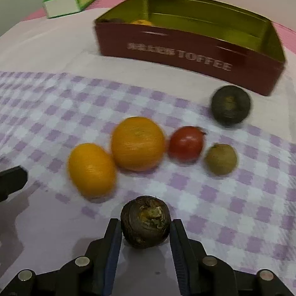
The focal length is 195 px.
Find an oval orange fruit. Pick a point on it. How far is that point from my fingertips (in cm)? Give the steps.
Where the fingertips would meet: at (145, 228), depth ~ 12.9 cm
Oval orange fruit: at (91, 169), depth ~ 12.4 cm
Forward = object depth - fingertip depth = 12.4 - 12.9 = -0.5 cm
Right of the fingertips ~ -3.5 cm
Down from the fingertips ~ -4.0 cm
Straight-line distance = sqrt(forward**2 + right**2 + down**2) = sqrt((-0.5)**2 + (-3.5)**2 + (-4.0)**2) = 5.3 cm
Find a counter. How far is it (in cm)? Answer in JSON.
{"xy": [288, 200], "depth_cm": 13.7}
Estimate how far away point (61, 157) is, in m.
0.164
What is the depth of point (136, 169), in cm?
14.1
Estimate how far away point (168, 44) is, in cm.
17.9
